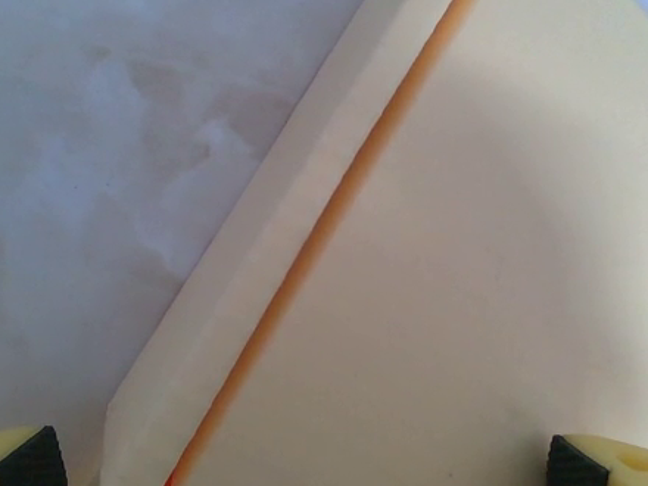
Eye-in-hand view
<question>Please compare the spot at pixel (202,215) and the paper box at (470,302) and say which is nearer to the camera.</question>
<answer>The paper box at (470,302)</answer>
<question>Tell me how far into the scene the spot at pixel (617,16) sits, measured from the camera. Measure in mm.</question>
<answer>~97 mm</answer>
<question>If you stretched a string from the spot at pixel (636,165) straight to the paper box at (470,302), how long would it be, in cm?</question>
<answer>~3.8 cm</answer>
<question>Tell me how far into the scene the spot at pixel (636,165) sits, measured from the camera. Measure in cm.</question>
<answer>~9.7 cm</answer>
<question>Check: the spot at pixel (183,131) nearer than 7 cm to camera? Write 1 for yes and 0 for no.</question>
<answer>0</answer>
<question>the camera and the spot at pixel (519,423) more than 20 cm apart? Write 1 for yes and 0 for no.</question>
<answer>0</answer>
